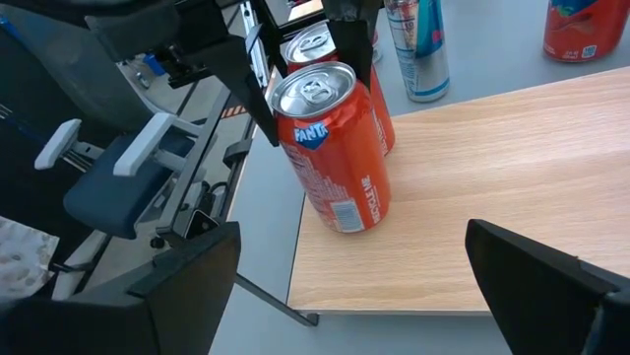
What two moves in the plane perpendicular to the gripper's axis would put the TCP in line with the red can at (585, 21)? 24.6 centimeters right, then 9.2 centimeters up
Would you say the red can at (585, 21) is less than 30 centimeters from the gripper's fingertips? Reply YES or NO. NO
